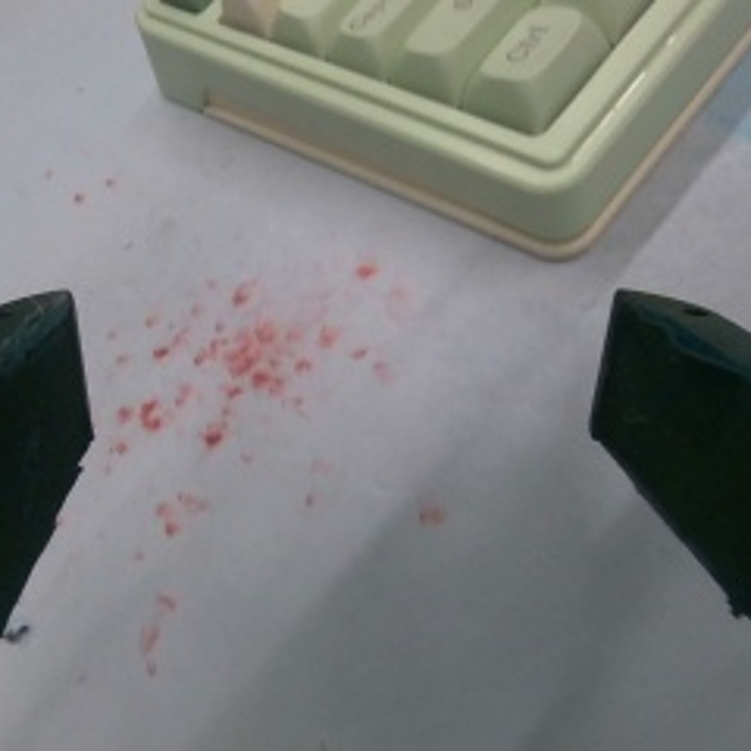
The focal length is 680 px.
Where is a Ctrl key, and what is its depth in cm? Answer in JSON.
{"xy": [539, 67], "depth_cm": 11.9}
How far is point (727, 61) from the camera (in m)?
0.132
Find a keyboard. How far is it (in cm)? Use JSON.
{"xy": [502, 107], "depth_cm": 12.4}
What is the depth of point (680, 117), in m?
0.131
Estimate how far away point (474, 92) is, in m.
0.127
